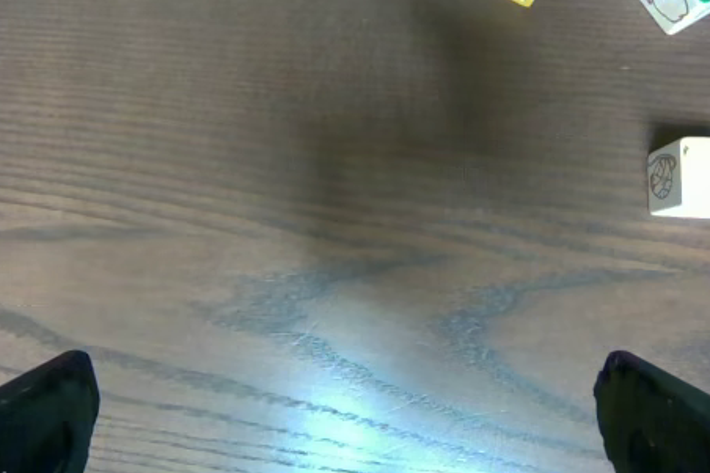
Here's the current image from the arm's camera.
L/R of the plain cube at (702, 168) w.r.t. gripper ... right
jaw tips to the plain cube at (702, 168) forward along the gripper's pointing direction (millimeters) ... 122
